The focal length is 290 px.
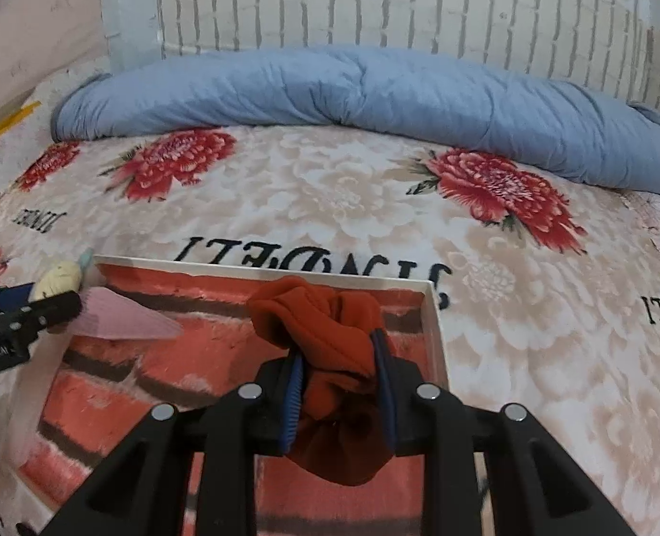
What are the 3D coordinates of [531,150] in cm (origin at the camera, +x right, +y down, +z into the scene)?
(38.1, -22.1, 42.9)

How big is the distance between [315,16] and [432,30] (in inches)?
14.32

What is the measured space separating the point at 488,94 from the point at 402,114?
187mm

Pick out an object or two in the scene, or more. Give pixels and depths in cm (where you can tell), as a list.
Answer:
- rust-orange scrunchie (323,324): 10.2 cm
- rolled blue quilt (385,95): 45.5 cm
- pineapple (57,278)

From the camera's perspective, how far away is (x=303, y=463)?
0.325 ft

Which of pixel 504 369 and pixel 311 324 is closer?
pixel 311 324

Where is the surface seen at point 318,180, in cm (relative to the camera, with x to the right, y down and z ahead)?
(-1.6, -11.6, 38.2)

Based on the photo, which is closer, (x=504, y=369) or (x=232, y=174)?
(x=504, y=369)

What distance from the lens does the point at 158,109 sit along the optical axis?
1.678ft

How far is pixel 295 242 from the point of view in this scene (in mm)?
294

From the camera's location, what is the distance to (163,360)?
19.9 cm

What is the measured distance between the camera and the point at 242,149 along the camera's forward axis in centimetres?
46.4

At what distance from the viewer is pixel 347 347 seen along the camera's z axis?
98 millimetres

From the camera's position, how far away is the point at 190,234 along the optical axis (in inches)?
12.06

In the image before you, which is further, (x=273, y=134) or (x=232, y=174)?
(x=273, y=134)

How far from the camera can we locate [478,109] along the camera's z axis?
1.407 feet

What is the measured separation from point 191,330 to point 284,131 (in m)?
0.423

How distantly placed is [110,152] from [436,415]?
30.73 inches
